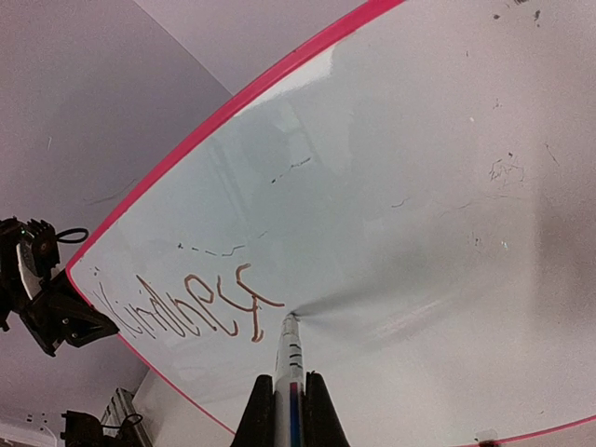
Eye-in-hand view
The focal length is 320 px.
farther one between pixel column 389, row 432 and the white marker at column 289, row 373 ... pixel column 389, row 432
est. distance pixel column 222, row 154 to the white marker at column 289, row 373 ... 9 cm
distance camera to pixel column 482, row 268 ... 11 cm
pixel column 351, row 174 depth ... 11 cm
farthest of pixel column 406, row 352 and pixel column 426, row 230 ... pixel column 406, row 352
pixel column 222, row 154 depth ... 13 cm
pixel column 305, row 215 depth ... 13 cm
